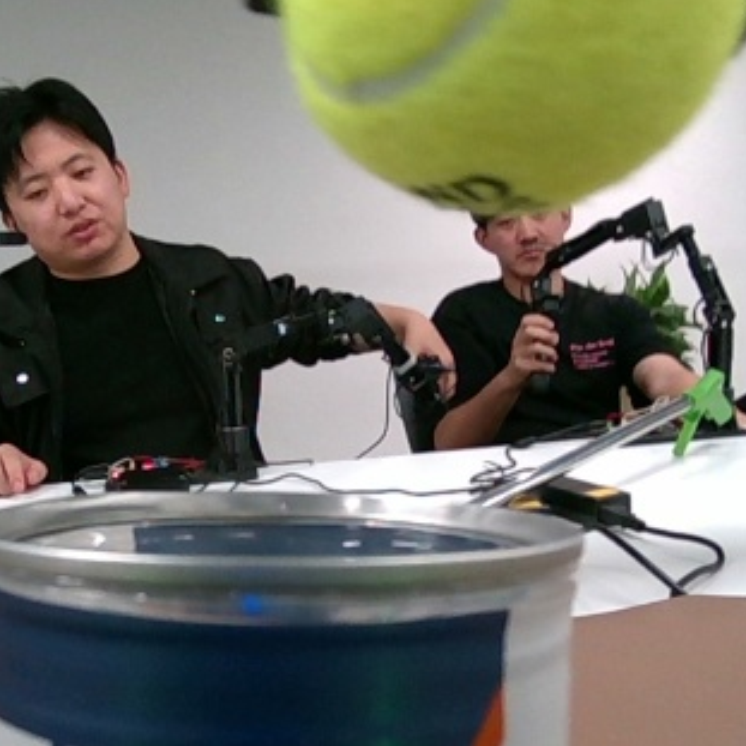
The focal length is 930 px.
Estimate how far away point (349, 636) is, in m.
0.085
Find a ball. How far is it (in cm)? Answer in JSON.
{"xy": [521, 37], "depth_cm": 14.2}
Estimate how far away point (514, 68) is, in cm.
14.5
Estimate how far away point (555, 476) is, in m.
0.924
